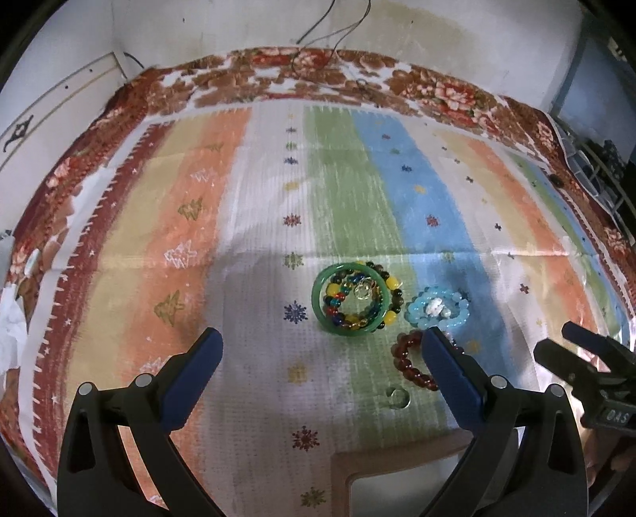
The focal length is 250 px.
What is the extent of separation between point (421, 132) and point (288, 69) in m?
0.477

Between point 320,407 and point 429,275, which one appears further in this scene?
point 429,275

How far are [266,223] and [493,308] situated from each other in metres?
0.301

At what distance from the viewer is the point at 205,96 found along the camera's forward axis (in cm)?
48.9

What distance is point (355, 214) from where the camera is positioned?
0.303 meters

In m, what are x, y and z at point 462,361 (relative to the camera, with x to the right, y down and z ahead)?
(0.053, 0.037, 0.077)

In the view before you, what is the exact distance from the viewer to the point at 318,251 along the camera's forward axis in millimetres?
266

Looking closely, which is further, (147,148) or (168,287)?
(147,148)

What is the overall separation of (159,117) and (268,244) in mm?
522

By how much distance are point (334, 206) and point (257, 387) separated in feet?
0.744

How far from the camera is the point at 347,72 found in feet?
2.059

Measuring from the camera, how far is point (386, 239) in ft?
0.939

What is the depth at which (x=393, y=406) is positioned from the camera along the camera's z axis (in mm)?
187

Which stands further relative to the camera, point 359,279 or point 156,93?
point 156,93

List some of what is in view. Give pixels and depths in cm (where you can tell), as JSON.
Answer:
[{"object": "box", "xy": [398, 453], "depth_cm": 15.9}, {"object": "striped mat", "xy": [517, 223], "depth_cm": 34.9}, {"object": "bracelets", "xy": [352, 296]}]

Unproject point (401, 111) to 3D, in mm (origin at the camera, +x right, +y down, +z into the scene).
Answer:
(210, -400, 534)

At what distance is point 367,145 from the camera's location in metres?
0.401

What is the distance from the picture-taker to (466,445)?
155mm
